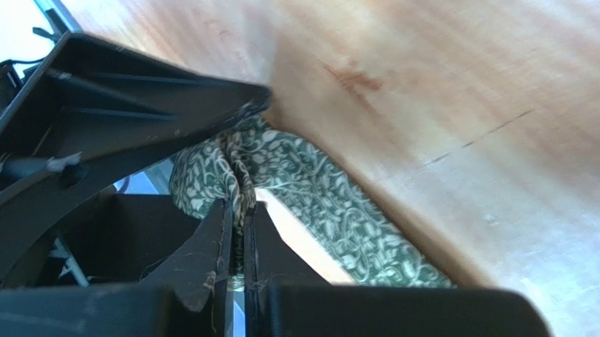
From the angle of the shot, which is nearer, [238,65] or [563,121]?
[563,121]

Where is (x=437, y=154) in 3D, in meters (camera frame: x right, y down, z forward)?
(0.036, -0.004, 0.121)

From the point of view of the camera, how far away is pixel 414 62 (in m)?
0.110

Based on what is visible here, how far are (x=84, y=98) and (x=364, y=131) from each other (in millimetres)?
97

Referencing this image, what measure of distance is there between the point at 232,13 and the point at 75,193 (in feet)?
0.297

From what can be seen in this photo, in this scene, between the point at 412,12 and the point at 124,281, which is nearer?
the point at 412,12

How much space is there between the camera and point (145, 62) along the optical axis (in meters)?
0.160

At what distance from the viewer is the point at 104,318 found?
0.104ft

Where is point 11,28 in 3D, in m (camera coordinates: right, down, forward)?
(-0.452, -0.221, 0.627)

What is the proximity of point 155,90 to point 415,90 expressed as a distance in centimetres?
9.4

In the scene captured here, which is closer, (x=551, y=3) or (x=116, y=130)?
(x=551, y=3)

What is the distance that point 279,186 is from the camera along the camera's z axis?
0.177 meters

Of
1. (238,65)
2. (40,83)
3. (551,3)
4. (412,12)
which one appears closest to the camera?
(551,3)

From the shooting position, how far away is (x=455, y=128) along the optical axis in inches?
4.37

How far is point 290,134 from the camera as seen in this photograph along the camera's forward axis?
0.172m

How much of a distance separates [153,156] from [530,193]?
0.106 m

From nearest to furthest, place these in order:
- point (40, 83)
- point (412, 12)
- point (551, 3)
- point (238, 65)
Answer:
point (551, 3)
point (412, 12)
point (40, 83)
point (238, 65)

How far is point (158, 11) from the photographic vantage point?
8.95 inches

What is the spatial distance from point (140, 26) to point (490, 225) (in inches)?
9.30

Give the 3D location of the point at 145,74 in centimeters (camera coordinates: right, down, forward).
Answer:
(-5.9, -3.6, 16.2)

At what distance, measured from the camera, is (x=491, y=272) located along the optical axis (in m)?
0.128

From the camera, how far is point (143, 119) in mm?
147

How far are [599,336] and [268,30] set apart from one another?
0.413 ft
